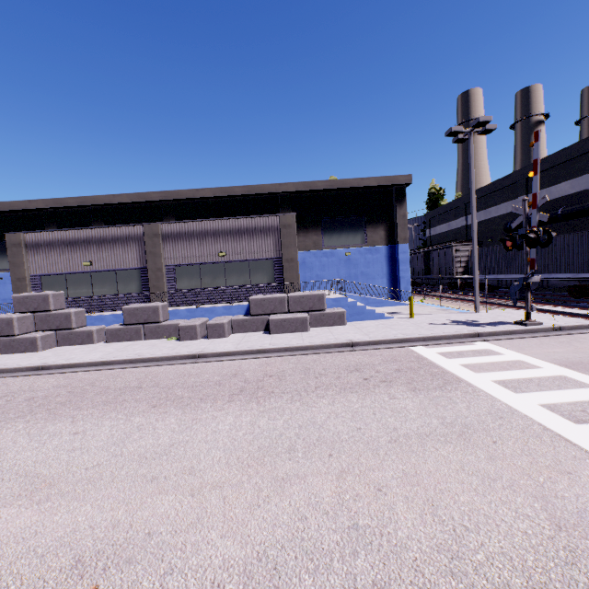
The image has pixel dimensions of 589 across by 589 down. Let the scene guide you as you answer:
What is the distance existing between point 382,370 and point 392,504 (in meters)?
5.25

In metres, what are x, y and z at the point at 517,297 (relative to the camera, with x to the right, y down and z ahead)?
(9.44, 0.14, 12.46)

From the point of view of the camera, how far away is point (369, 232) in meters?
26.0

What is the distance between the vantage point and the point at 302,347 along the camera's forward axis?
1149 centimetres

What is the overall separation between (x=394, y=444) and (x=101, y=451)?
5276 millimetres

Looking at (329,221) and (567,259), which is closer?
(567,259)

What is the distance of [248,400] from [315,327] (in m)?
8.43

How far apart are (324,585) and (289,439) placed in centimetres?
261

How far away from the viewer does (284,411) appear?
6.50 metres

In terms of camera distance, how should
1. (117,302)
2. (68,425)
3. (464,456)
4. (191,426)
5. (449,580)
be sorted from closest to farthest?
(449,580) < (464,456) < (191,426) < (68,425) < (117,302)

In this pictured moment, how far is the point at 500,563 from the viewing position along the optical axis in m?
2.88

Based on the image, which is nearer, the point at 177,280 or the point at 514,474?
the point at 514,474

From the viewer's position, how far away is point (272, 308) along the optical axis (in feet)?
50.0

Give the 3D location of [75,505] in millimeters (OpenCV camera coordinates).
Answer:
(-3030, 2928, 4082)

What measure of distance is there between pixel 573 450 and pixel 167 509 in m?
5.98

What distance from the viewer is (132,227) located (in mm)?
17516

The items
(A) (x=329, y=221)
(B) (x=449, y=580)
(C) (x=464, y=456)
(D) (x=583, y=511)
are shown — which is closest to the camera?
(B) (x=449, y=580)

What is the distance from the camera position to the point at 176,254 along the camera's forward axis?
1764 centimetres

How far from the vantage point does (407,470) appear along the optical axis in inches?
170

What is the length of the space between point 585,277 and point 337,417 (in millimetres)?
19122

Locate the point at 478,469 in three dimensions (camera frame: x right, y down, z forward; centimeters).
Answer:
(263, 251, 422)

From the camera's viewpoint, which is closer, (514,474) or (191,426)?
(514,474)

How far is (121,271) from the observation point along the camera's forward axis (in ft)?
58.3
